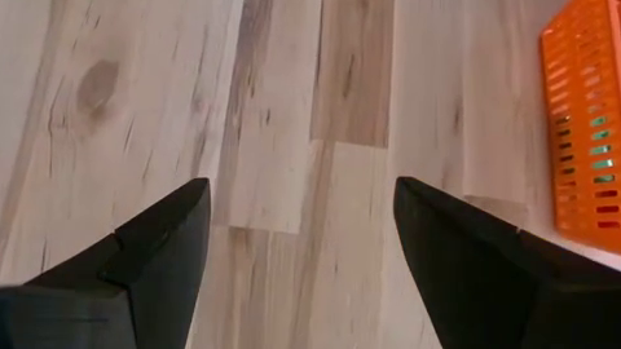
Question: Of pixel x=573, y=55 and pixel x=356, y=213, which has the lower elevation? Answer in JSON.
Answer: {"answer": "pixel x=356, y=213"}

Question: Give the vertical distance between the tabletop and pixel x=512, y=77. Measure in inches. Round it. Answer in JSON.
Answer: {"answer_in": 0}

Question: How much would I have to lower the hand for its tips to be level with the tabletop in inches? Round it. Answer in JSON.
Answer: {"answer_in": 4}

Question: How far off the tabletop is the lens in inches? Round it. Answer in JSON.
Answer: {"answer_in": 8}

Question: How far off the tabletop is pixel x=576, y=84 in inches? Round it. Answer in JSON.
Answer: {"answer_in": 1}

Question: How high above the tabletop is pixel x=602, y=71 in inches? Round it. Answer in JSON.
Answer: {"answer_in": 2}

